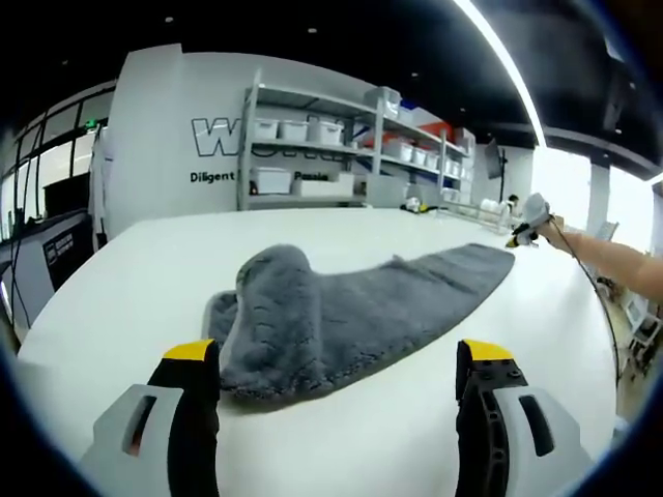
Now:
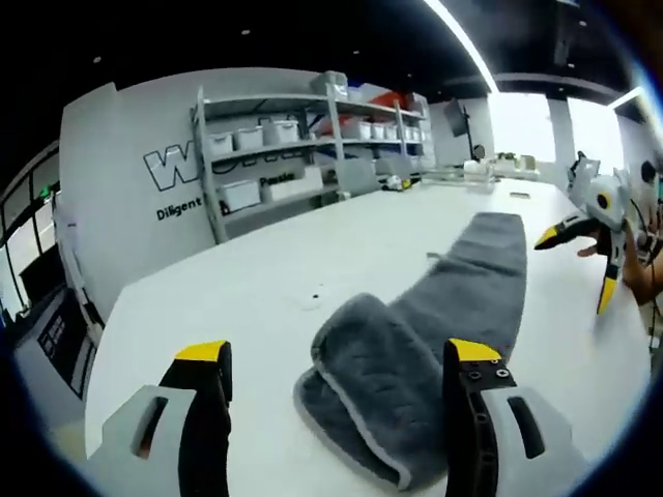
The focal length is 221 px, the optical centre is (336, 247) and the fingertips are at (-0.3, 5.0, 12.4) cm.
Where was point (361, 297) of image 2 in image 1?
[285, 244]
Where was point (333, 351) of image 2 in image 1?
[251, 278]
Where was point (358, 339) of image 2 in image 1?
[267, 268]
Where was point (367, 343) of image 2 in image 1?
[271, 273]
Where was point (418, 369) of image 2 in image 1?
[296, 304]
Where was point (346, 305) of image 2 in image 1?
[272, 246]
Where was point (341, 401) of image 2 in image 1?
[235, 316]
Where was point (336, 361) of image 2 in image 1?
[248, 286]
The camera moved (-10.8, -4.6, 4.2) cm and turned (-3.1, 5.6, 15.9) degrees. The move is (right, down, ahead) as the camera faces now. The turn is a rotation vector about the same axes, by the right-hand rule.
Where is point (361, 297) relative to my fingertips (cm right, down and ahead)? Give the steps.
Match in image 1: (285, 244)
Lens distortion: small
With the camera's turn undone = (285, 244) rotated by (3.1, -5.6, -15.9) degrees = (261, 249)
Shift in x = 261 - 361 = -100 px
Pixels from centre = 261 - 336 = -75 px
Depth = (focal length × move right - pixels from centre × move ahead) / shift = (221 × (-10.8) - (-75) × 4.2) / (-100) = (-2386.8 - (-315)) / (-100) = -2071.8 / (-100) = 20.7 cm
Right of the camera ≈ 2.4 cm
Down from the camera ≈ 4.9 cm
From the fingertips = (right, down, depth) - fingertips = (2.4, 4.9, 20.7) - (-0.3, 5.0, 12.4) = (2.7, -0.1, 8.3) cm
Is that point where the fingertips would close? no
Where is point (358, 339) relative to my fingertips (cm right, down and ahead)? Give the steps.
Match in image 1: (267, 268)
Lens distortion: small
With the camera's turn undone = (267, 268) rotated by (3.1, -5.6, -15.9) degrees = (250, 278)
Shift in x = 250 - 358 = -108 px
Pixels from centre = 250 - 336 = -86 px
Depth = (focal length × move right - pixels from centre × move ahead) / shift = (221 × (-10.8) - (-86) × 4.2) / (-108) = (-2386.8 - (-361.2)) / (-108) = -2025.6 / (-108) = 18.8 cm
Right of the camera ≈ 2.0 cm
Down from the camera ≈ 8.4 cm
From the fingertips = (right, down, depth) - fingertips = (2.0, 8.4, 18.8) - (-0.3, 5.0, 12.4) = (2.3, 3.4, 6.4) cm
Is that point where the fingertips would close? no
